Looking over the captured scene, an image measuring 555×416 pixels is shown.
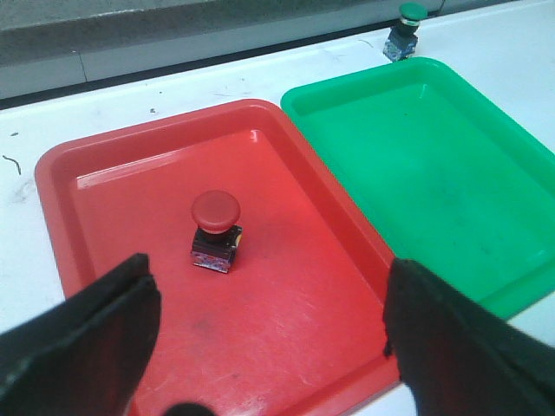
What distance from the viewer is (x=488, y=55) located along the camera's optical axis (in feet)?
2.198

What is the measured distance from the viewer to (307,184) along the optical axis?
17.54 inches

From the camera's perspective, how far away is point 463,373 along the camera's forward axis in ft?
0.258

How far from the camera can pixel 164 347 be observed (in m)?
0.334

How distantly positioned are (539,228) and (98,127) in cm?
49.3

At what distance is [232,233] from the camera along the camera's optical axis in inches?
14.14

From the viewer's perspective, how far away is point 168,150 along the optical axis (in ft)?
1.522

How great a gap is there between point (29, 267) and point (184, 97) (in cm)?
26.3

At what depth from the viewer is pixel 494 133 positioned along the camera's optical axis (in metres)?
0.537

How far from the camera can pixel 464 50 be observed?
673 millimetres

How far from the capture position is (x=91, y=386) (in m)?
0.078

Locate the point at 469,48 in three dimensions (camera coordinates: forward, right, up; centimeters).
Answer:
(67.7, 30.2, 22.1)

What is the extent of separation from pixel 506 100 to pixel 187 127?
44.2 cm

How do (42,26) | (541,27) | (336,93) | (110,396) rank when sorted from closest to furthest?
(110,396) < (42,26) < (336,93) < (541,27)

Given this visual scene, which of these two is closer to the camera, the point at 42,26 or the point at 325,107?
the point at 42,26

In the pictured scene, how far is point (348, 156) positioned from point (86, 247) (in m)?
0.291

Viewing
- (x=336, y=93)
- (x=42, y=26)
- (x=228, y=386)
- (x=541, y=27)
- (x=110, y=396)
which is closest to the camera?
(x=110, y=396)

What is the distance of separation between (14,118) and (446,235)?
0.482 m

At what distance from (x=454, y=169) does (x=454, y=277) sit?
148 mm

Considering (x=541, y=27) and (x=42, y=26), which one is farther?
(x=541, y=27)

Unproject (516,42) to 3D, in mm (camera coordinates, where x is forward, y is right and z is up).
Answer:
(707, 393, 242)

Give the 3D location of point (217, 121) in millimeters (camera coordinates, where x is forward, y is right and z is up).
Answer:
(476, -68, 75)

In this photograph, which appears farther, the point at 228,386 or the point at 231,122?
the point at 231,122
